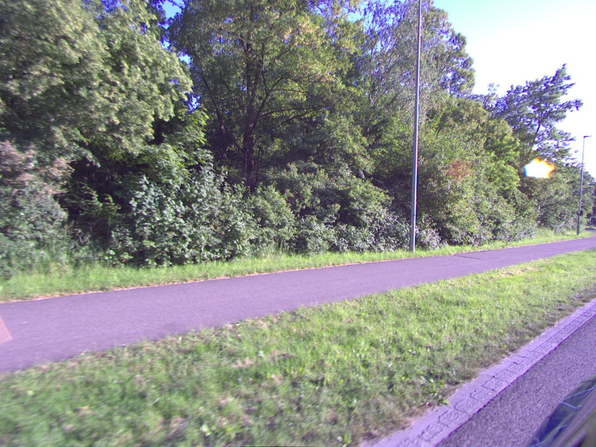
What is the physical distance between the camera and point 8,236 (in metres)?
7.08

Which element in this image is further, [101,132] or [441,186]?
[441,186]

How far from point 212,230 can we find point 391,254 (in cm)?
674

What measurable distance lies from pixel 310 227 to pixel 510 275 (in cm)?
577

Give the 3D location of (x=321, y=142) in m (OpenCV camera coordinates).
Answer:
(0.99, -3.38, 16.20)

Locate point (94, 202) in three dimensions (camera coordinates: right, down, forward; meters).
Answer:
(-6.28, -0.63, 11.01)

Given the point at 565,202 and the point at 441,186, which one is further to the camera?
the point at 565,202

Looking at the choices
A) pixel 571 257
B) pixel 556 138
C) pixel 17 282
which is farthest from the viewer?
pixel 556 138

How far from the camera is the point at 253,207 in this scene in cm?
1140

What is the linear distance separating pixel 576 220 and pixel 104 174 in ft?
148

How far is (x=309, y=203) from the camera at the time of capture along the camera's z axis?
12.4 m

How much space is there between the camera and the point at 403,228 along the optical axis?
14540mm

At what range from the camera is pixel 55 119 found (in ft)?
24.5

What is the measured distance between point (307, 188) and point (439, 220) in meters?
8.80

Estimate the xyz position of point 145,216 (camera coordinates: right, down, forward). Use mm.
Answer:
(-3670, -164, 8640)

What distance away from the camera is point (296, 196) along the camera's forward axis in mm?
13383

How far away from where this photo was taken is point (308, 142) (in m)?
15.8

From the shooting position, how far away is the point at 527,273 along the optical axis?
11.3 meters

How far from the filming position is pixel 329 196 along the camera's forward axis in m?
13.1

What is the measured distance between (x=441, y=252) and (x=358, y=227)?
396 centimetres

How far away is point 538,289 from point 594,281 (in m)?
2.23

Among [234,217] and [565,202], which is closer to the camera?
[234,217]

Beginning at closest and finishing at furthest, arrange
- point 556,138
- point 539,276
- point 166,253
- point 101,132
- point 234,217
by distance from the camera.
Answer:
point 101,132
point 166,253
point 234,217
point 539,276
point 556,138
